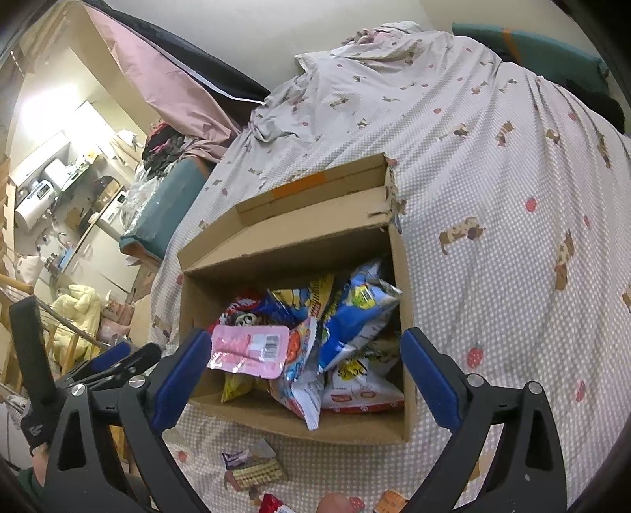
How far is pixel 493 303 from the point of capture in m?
0.21

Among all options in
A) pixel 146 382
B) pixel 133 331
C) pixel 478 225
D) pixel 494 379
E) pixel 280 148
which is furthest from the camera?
pixel 133 331

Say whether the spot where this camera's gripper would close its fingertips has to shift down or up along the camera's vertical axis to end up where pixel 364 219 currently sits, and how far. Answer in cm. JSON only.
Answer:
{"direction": "up", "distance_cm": 7.5}

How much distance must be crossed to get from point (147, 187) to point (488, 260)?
1.04m

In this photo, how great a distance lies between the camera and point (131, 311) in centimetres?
187.6

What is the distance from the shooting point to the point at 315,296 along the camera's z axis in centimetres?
27.4

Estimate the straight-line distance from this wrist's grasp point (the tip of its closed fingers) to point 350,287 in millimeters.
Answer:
87

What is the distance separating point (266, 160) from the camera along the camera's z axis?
0.80 metres

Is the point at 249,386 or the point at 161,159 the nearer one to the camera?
the point at 249,386

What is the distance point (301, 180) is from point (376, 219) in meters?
0.22

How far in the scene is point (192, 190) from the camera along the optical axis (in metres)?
0.72

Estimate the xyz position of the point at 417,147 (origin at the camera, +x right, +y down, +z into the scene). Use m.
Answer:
(0.221, -0.226, 0.407)

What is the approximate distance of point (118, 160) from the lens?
2082 mm

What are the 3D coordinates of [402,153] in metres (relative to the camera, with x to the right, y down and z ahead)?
(0.192, -0.216, 0.424)

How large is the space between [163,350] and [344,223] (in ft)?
1.72

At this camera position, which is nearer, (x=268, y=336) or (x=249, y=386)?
(x=268, y=336)

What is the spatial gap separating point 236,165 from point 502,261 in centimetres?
78.6

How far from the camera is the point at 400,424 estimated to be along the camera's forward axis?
0.553ft

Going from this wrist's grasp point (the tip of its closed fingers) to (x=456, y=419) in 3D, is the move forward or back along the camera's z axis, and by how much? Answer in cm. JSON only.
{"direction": "back", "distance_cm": 7.6}

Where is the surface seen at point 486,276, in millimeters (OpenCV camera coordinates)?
(215, 17, 230)

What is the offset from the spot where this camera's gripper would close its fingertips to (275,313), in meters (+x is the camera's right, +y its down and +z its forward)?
(-0.036, 0.023, 0.145)

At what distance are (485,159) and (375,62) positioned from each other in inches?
33.97

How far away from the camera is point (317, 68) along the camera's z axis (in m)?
0.84

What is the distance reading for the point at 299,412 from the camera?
0.654 ft

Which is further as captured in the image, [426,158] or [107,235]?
[107,235]

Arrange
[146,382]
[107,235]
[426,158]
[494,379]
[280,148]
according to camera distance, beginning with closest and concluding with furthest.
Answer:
[146,382]
[494,379]
[426,158]
[280,148]
[107,235]

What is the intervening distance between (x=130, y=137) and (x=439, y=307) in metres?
3.37
